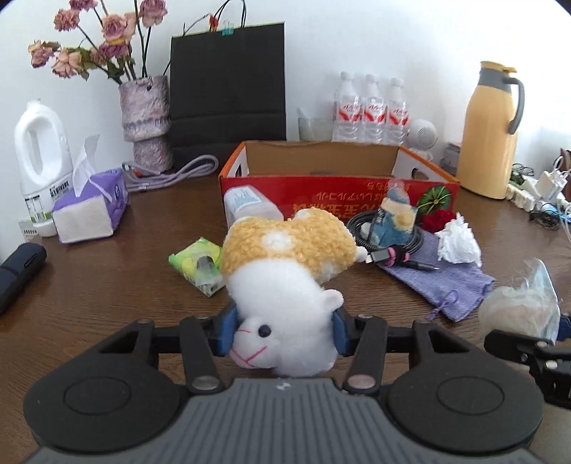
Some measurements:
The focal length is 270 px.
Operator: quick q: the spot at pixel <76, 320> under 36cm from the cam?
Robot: Yes.
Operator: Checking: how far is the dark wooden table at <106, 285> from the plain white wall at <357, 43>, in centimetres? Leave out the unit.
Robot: 69.8
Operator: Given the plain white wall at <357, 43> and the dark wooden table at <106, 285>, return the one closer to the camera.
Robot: dark wooden table
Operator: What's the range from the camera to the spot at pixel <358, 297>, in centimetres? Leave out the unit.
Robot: 23.8
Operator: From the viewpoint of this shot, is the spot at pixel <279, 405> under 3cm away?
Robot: No.
